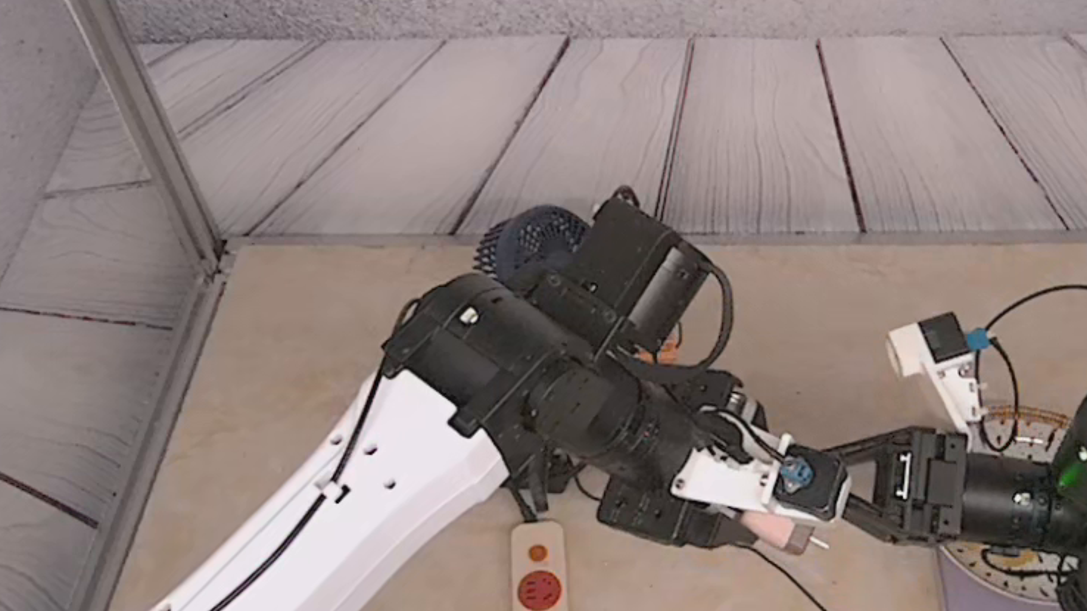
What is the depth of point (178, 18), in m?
1.060
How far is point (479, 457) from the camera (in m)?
0.474
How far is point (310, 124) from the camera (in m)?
1.159
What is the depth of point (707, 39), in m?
1.080
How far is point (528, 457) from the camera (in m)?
0.508
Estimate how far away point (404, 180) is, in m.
1.208
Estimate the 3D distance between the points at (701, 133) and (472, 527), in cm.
46.6
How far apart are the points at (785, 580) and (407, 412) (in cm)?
54.0
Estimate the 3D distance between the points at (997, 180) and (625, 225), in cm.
76.5
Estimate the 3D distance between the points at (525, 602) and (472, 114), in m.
0.500
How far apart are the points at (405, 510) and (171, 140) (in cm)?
84.3
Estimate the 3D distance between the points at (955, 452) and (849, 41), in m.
0.548
